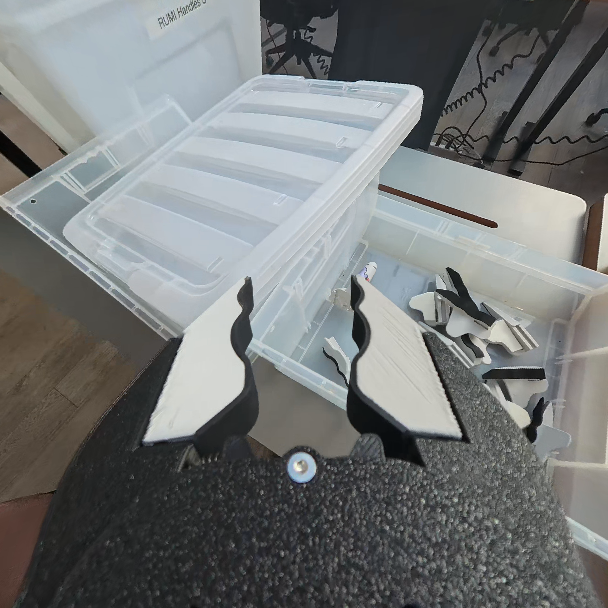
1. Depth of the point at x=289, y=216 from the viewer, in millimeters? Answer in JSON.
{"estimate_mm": 300}
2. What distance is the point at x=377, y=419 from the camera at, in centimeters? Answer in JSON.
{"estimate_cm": 6.7}
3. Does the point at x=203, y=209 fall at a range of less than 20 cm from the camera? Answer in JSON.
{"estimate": false}
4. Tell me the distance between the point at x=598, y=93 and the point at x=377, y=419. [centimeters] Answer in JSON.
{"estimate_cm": 331.4}
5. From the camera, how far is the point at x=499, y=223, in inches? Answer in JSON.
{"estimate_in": 21.4}
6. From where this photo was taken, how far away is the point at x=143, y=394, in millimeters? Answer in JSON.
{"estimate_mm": 70}
